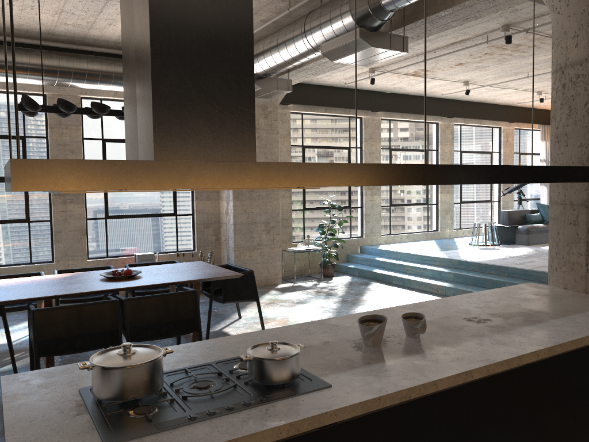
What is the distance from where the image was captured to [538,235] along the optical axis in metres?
10.4

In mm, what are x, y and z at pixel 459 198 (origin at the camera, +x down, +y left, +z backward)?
(-550, -4001, -12340)

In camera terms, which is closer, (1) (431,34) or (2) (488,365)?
(2) (488,365)

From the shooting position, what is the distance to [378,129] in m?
10.8

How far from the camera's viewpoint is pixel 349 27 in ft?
16.3

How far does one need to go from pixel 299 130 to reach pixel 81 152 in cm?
404

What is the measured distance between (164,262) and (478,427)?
5.42 m

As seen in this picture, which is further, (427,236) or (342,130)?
(427,236)

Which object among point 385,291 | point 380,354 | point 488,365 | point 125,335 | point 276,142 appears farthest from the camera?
point 276,142

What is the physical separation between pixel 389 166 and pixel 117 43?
20.9 ft

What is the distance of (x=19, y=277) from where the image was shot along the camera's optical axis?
238 inches

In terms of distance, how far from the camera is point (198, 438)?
5.03 feet

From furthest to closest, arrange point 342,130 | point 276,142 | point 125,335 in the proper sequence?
point 342,130 → point 276,142 → point 125,335

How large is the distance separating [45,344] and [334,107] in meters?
7.37

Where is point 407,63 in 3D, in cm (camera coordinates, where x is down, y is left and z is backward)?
(-252, -181, -815)

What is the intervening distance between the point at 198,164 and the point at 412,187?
10.3m

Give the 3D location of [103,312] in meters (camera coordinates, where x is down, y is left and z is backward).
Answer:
(0.80, 1.67, -4.46)

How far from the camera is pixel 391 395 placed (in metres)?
1.85

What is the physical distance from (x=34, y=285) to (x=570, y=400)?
15.8ft

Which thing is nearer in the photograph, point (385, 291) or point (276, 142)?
point (385, 291)

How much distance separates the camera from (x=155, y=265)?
6.39m

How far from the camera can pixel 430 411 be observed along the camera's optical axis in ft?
6.42

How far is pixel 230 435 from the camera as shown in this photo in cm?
155
